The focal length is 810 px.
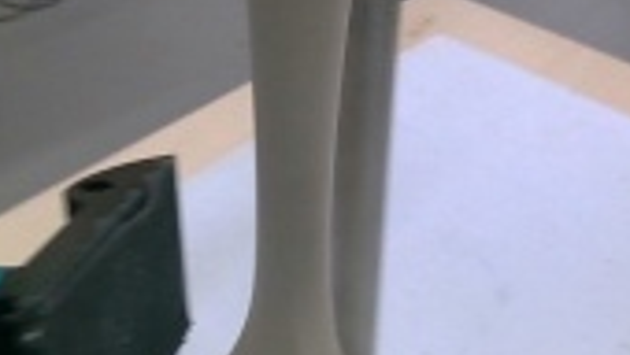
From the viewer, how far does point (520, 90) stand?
0.587 metres

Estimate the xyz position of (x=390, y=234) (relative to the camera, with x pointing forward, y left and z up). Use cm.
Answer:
(46.6, -4.5, -3.3)

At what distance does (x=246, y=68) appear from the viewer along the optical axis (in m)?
1.803

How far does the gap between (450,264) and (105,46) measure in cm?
156.5

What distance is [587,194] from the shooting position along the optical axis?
49.4cm

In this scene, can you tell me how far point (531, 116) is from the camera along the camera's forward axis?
562 mm

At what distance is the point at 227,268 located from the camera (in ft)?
1.463

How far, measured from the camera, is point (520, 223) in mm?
474

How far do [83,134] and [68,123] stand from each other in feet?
0.169

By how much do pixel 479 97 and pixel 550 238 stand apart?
5.90 inches

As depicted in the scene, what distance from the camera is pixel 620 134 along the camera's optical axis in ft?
1.785

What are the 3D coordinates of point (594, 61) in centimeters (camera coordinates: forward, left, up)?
(64.6, -23.2, 9.6)

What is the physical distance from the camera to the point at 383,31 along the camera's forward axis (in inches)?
7.06

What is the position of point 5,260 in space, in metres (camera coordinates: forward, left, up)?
(0.459, 0.168, -0.046)

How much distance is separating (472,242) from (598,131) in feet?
0.504

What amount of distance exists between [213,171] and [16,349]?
1.458 ft

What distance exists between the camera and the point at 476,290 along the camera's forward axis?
432 mm
